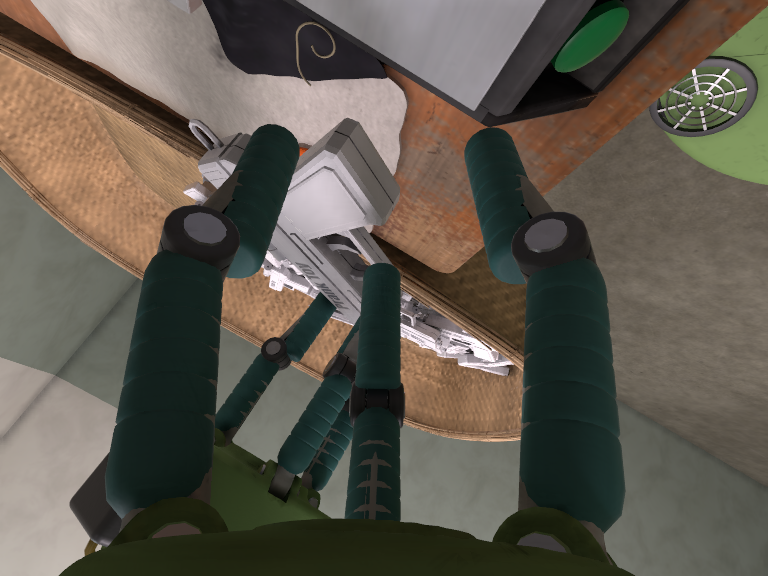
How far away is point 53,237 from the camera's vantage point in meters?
1.195

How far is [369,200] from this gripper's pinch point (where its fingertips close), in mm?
23

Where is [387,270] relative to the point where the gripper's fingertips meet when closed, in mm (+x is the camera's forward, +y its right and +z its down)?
(25, 2, 14)

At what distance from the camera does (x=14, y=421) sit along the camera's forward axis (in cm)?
151.4

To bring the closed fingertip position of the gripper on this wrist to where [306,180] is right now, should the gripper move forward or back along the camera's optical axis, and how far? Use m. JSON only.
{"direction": "forward", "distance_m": 0.024}

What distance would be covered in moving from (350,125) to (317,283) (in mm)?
106

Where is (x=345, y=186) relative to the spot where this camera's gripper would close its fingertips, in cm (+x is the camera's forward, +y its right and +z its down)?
(1.8, -1.2, -1.4)

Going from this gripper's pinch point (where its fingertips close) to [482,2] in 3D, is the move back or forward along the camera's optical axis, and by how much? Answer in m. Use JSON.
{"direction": "forward", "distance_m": 0.033}

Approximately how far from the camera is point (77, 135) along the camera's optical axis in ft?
3.103

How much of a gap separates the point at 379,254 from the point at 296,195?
0.050 meters

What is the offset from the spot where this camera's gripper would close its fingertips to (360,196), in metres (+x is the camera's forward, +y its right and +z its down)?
(0.019, -0.007, -0.011)

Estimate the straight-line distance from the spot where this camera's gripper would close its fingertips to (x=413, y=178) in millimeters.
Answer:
268

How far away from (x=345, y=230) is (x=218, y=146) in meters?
0.063

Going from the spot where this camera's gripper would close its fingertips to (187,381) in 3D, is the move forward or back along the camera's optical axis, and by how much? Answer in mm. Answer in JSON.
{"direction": "back", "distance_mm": 63}

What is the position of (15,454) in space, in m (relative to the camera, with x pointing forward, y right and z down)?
(1.490, -1.277, 0.577)

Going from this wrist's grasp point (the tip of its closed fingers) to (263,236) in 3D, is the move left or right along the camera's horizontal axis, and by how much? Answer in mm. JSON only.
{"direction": "left", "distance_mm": 25}

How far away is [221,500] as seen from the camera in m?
0.161

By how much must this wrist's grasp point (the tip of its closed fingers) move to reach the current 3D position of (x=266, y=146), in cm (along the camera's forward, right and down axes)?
(-1.9, -2.9, -1.5)

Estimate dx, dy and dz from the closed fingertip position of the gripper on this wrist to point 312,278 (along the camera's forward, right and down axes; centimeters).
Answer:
(9.9, -3.7, 1.6)

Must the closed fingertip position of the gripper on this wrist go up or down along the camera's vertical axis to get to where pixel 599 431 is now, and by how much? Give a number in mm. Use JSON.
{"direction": "down", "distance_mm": 41}
